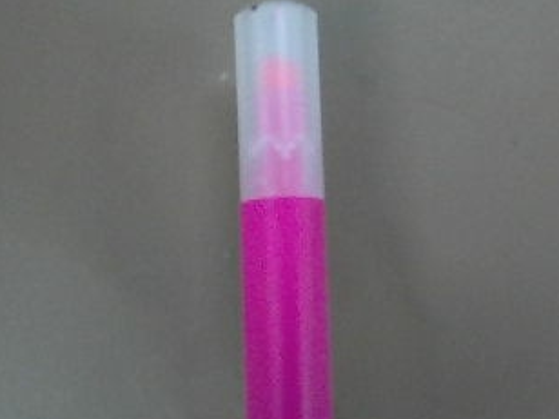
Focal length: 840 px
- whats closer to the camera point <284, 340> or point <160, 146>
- Point <284, 340>, I think.
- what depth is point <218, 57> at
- Depth: 174 millimetres.
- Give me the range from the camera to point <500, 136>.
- 175 millimetres from the camera.
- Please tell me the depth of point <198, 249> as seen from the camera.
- Approximately 172 millimetres.
